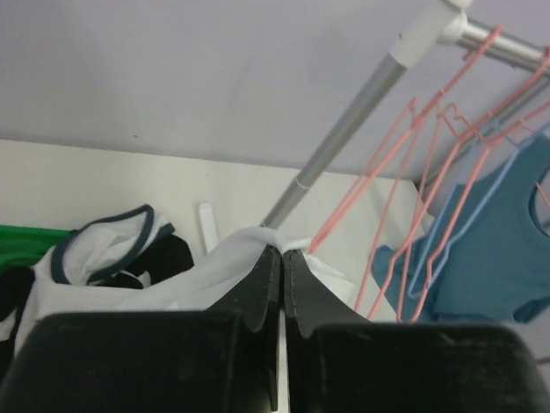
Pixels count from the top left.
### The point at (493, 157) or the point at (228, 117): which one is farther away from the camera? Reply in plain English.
Farther: the point at (493, 157)

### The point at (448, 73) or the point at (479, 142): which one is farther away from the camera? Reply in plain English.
Farther: the point at (479, 142)

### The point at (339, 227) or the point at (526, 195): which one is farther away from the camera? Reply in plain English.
Farther: the point at (339, 227)

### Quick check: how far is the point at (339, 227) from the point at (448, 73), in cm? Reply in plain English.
It comes to 42.4cm.

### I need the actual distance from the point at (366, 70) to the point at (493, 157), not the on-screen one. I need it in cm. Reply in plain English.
Just about 48.4cm.

